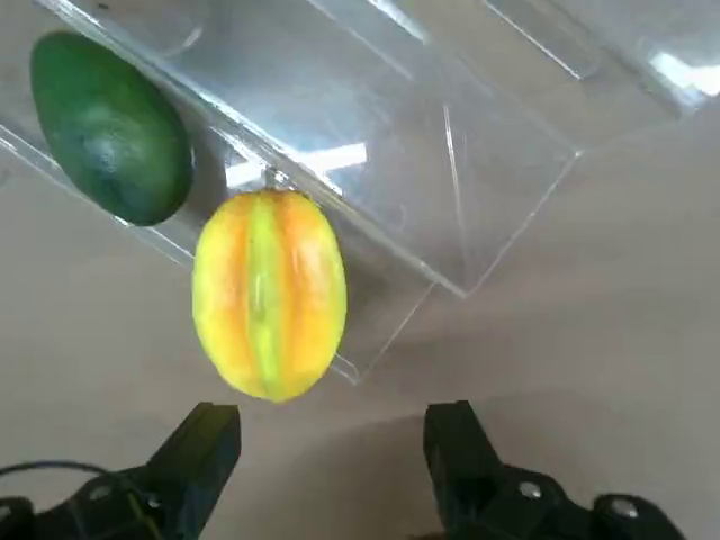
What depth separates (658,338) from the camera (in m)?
0.29

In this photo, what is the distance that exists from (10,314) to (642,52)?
43.0cm

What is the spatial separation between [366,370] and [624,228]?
0.19m

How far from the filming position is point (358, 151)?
0.27 metres

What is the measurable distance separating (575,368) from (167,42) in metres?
0.33

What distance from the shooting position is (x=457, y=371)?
29.2 cm

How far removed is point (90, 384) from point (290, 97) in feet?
0.75

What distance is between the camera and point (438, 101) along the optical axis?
26.4 centimetres

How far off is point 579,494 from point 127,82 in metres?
0.37

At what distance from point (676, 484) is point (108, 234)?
42.4cm

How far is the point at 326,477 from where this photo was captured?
0.30m

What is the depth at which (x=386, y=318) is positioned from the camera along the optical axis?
28.5 centimetres

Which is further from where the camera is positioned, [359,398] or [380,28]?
[359,398]

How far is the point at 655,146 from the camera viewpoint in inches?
10.63

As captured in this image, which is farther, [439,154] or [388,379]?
[388,379]

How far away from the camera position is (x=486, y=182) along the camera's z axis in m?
0.27

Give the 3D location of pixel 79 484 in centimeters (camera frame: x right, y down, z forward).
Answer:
(-19.8, 14.6, 30.1)

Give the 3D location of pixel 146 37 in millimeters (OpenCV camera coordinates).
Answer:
(-128, -140, 254)

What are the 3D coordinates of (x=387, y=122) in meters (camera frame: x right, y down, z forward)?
(0.015, -0.093, 0.265)

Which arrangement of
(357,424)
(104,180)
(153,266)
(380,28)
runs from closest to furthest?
(104,180), (380,28), (153,266), (357,424)

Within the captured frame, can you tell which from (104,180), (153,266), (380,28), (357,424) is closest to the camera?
(104,180)

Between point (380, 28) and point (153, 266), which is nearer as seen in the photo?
point (380, 28)

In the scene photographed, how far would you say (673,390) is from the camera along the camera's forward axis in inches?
11.67
